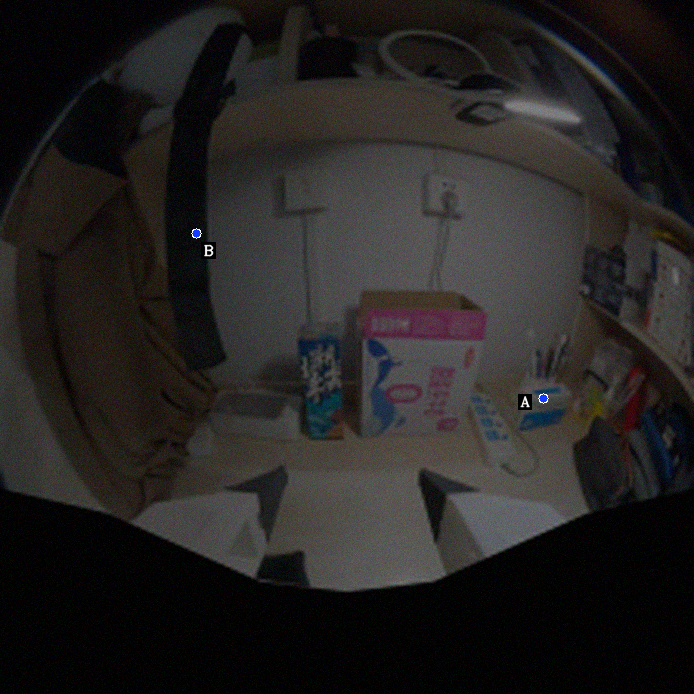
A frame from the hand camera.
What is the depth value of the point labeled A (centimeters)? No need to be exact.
48 centimeters.
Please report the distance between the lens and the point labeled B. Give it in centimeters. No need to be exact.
23 centimeters.
